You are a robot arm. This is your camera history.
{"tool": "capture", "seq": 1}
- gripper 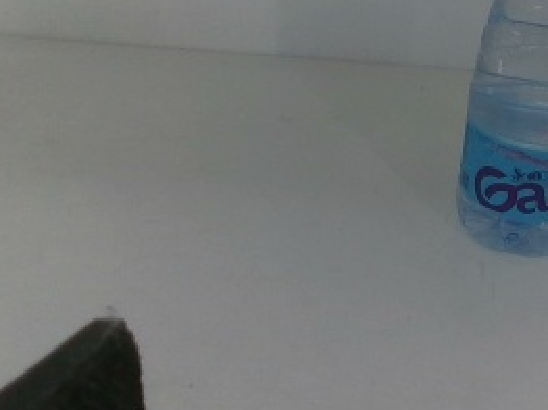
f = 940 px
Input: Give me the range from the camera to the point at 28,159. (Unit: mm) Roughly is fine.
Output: The camera is 507 millimetres from the point at 28,159.
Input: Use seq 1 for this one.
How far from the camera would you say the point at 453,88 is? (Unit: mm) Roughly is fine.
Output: I'd estimate 604 millimetres.
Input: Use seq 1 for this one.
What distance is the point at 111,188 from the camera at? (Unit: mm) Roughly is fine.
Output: Somewhere near 482 millimetres.
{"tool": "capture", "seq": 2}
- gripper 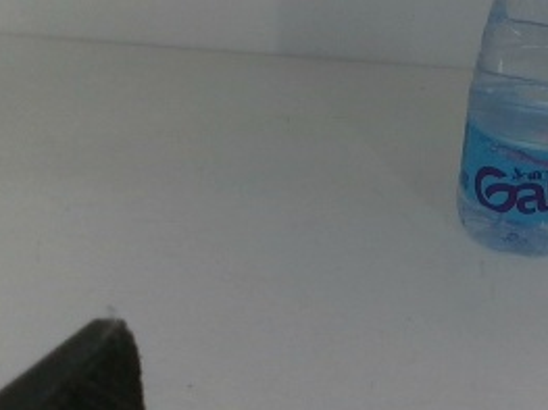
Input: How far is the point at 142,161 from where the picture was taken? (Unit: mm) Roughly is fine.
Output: The camera is 507 millimetres from the point at 142,161.
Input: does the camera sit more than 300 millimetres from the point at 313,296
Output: yes
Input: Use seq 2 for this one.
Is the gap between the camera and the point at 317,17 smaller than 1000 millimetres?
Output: yes
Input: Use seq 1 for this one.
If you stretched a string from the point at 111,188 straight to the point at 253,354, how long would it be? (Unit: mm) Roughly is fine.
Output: Straight line: 145 millimetres.
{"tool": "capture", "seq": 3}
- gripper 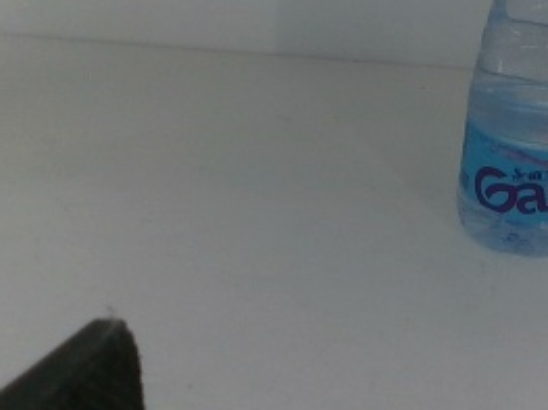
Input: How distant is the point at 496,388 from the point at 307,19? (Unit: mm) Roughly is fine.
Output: It's about 323 millimetres.
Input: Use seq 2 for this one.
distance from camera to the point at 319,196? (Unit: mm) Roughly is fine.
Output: Maybe 480 millimetres.
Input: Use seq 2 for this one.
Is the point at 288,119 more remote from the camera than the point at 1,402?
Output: yes
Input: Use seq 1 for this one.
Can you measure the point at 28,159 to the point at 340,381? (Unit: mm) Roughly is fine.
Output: Best guess: 229 millimetres.
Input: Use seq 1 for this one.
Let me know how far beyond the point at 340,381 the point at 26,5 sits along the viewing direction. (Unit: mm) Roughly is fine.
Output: About 267 millimetres further away.
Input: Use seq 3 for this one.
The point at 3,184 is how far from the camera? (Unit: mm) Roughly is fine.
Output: About 482 millimetres.
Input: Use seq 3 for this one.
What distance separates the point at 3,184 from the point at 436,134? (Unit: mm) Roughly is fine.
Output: About 239 millimetres.
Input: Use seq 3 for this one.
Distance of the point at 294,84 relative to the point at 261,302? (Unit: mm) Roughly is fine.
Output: My estimate is 230 millimetres.
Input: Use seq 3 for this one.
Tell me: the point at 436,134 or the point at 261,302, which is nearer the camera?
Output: The point at 261,302 is nearer the lens.
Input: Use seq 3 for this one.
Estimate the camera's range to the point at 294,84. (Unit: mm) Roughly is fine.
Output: Maybe 600 millimetres.
